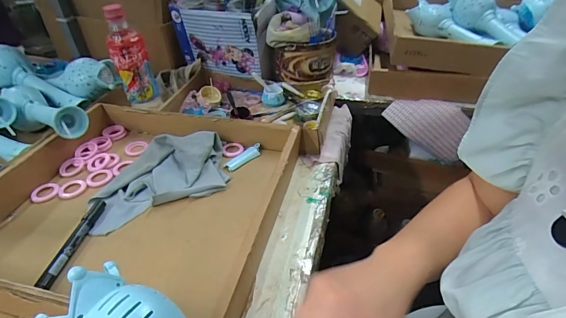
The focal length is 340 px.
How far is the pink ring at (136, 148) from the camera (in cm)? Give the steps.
Endpoints: (124, 149), (147, 145)
Physical size: about 4.1 cm
Size in pixels = sqrt((147 - 124)^2 + (149 - 145)^2) = 23 px
Distance from the camera = focal length * physical size / size in pixels = 340 * 4.1 / 23 = 60.6 cm
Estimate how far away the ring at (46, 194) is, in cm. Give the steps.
Endpoints: (30, 199), (59, 186)
Physical size: about 4.7 cm
Size in pixels = sqrt((59 - 30)^2 + (199 - 186)^2) = 32 px
Distance from the camera = focal length * physical size / size in pixels = 340 * 4.7 / 32 = 49.9 cm
